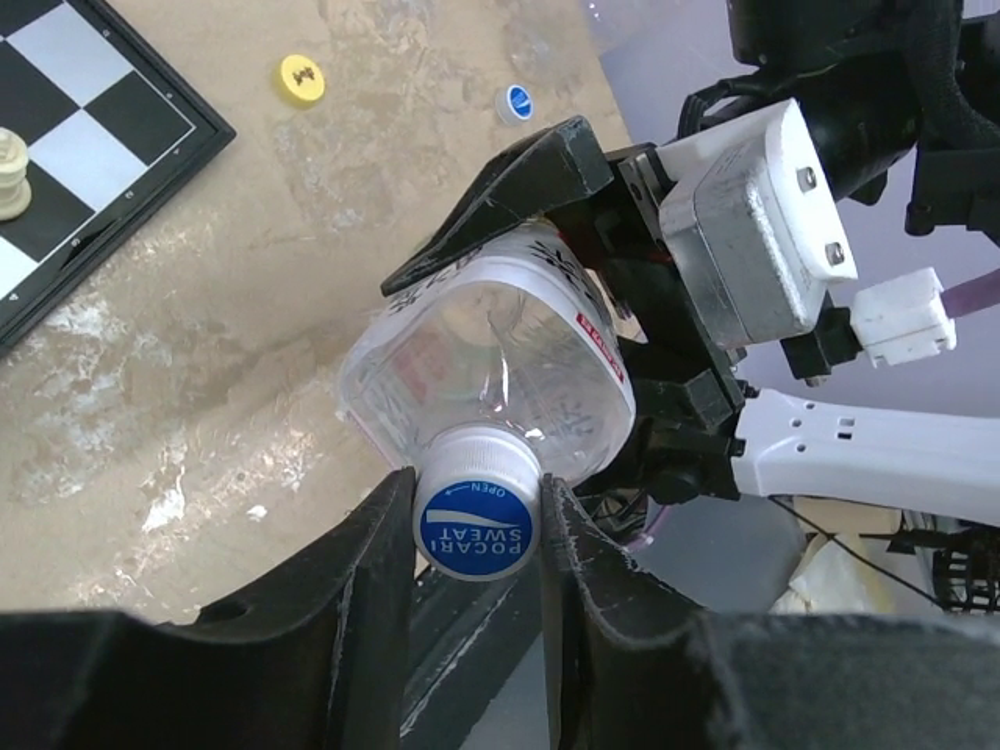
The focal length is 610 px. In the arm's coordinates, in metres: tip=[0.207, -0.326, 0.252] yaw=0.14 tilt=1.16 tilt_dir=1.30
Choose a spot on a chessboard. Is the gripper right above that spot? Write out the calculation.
Chessboard: pixel (116, 132)
Going straight down, the gripper lands at: (189, 477)
Error right in the image ≈ -0.053 m
Error up in the image ≈ 0.166 m
Image right, in the arm's axes = (cos(yaw), sin(yaw)) = (cos(0.14), sin(0.14)) = (0.990, 0.140)
Image up, in the arm's axes = (-sin(yaw), cos(yaw)) = (-0.140, 0.990)
Move = error right × image right + error up × image up = -0.053 × (0.990, 0.140) + 0.166 × (-0.140, 0.990) = (-0.076, 0.157) m
Target = tip + move = (0.207, -0.326) + (-0.076, 0.157) = (0.131, -0.169) m
Length of the move = √((-0.076)² + 0.157²) = 0.174 m
Lined up (within 0.02 m)? 0.174 ≥ 0.02, so no
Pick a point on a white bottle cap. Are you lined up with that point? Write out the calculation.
White bottle cap: pixel (477, 516)
Going straight down, the gripper lands at: (189, 477)
Error right in the image ≈ -0.012 m, ignoring height (the point only appears right of the landing spot because of the viewpoint)
Error up in the image ≈ -0.007 m
Image right, in the arm's axes = (cos(yaw), sin(yaw)) = (cos(0.14), sin(0.14)) = (0.990, 0.140)
Image up, in the arm's axes = (-sin(yaw), cos(yaw)) = (-0.140, 0.990)
Move = error right × image right + error up × image up = -0.012 × (0.990, 0.140) + (-0.007) × (-0.140, 0.990) = (-0.011, -0.009) m
Target = tip + move = (0.207, -0.326) + (-0.011, -0.009) = (0.196, -0.335) m
Length of the move = √((-0.011)² + (-0.009)²) = 0.014 m
Lined up (within 0.02 m)? 0.014 < 0.02, so yes
